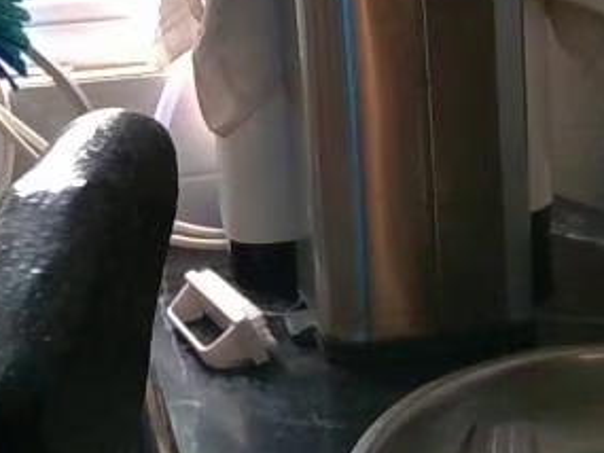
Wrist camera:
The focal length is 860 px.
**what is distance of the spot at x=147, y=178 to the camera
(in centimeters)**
about 8.5 centimeters

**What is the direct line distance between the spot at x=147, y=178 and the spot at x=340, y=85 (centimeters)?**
about 30.1 centimeters

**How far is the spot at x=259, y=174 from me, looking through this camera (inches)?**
about 18.6 inches

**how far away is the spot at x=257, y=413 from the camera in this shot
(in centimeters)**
about 36.1 centimeters

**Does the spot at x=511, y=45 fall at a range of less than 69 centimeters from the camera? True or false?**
true

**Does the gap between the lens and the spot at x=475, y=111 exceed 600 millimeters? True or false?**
false

